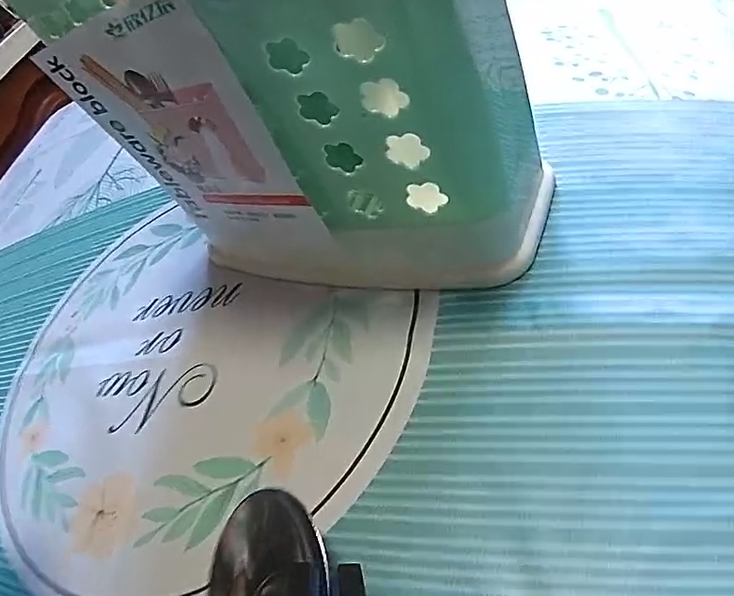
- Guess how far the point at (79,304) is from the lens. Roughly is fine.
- 0.27 meters.
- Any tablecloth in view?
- Yes.
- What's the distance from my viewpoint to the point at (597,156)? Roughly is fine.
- 0.21 meters.
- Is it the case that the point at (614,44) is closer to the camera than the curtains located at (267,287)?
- I don't see the curtains anywhere in the frame.
